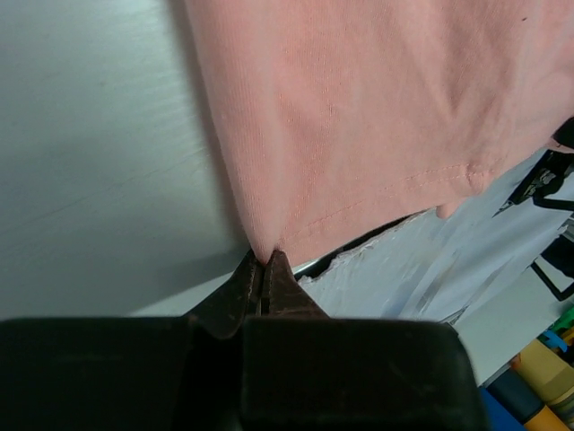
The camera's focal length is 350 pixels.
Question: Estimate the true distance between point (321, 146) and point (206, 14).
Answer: 6.0 cm

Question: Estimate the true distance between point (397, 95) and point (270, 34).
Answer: 6.2 cm

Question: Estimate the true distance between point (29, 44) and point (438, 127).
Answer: 14.7 cm

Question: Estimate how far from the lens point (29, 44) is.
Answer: 6.4 cm

